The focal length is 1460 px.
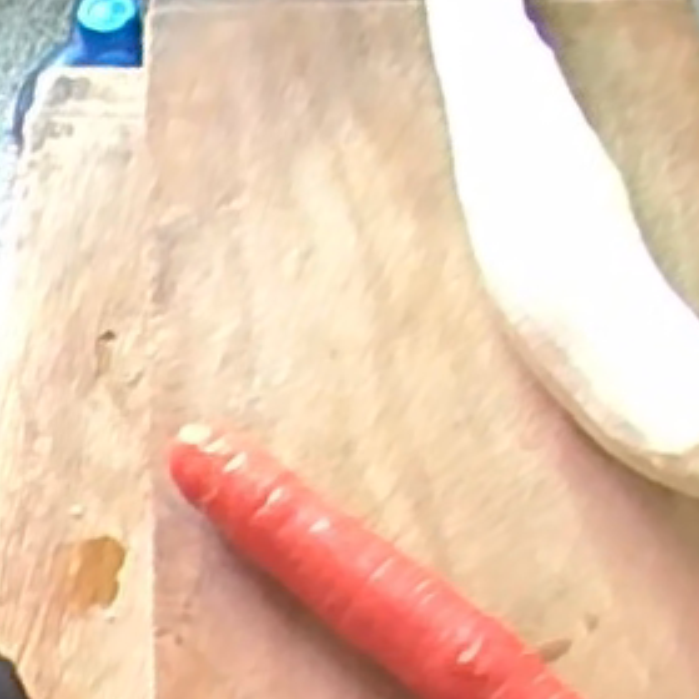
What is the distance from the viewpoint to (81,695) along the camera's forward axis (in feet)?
1.65

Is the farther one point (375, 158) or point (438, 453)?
point (375, 158)

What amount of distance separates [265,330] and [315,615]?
124 mm

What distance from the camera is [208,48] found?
63.3cm

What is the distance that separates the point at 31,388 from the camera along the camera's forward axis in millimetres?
576

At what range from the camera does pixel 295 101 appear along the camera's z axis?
62.5 cm

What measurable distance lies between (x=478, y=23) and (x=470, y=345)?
5.37 inches

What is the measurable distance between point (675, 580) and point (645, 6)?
0.924 feet

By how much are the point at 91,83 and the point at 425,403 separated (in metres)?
0.24

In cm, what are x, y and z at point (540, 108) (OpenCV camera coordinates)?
(7.2, -9.1, 57.5)

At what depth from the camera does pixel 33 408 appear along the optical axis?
56.9 centimetres

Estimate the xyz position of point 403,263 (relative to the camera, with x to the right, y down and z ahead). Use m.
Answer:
(0.021, -0.033, 0.580)

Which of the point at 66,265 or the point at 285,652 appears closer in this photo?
the point at 285,652

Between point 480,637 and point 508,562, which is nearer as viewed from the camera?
point 480,637

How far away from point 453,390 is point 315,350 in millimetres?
53

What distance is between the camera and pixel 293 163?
605mm

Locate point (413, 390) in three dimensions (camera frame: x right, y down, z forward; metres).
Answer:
(0.024, 0.016, 0.549)

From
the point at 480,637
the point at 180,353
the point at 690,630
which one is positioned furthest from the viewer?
the point at 180,353

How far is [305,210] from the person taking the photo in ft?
1.94

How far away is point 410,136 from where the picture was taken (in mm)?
611

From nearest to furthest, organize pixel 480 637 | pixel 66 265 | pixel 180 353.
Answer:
pixel 480 637, pixel 180 353, pixel 66 265

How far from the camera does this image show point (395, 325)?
56.5 cm
